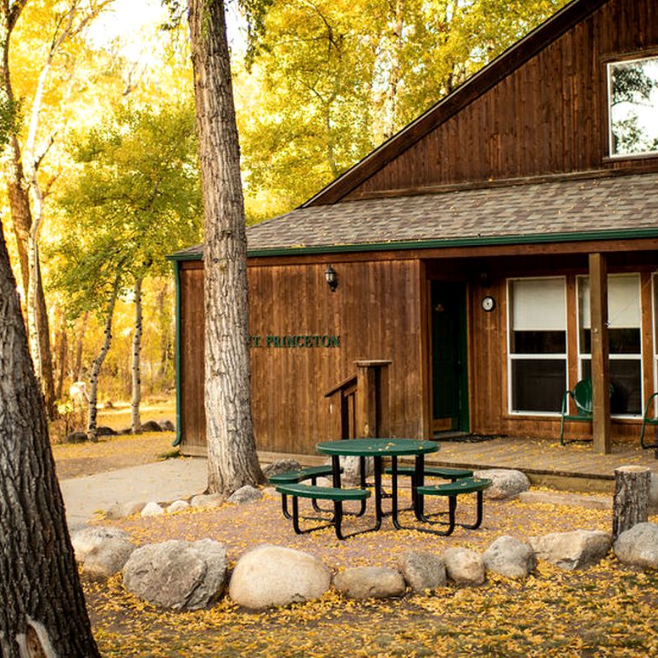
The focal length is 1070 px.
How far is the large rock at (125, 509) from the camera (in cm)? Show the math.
Edges: (106, 514), (144, 506)
Physical span ≈ 39.4 cm
Span in pixels = √((144 - 106)² + (514 - 506)²) = 39 px
Depth = focal length × physical span / span in pixels = 1070 × 39.4 / 39 = 1081.0 cm
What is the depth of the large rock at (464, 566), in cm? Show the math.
Edges: (445, 566), (485, 566)
Physical span ≈ 28.5 cm
Span in pixels = 485 - 445 = 40 px
Depth = focal length × physical span / span in pixels = 1070 × 28.5 / 40 = 762.4 cm
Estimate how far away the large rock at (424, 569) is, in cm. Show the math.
Edges: (399, 571), (446, 571)
Physical span ≈ 33.3 cm
Span in pixels = 446 - 399 = 47 px
Depth = focal length × physical span / span in pixels = 1070 × 33.3 / 47 = 758.1 cm
